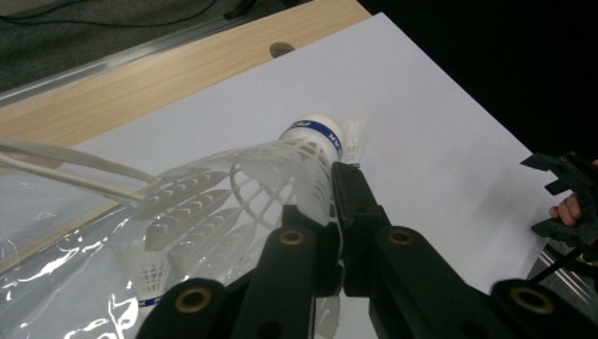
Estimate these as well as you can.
[INFO] measured depth of the point at x=131, y=117: 402 mm
[INFO] depth at the point at x=4, y=240: 296 mm
[INFO] depth to the point at x=113, y=54: 1207 mm
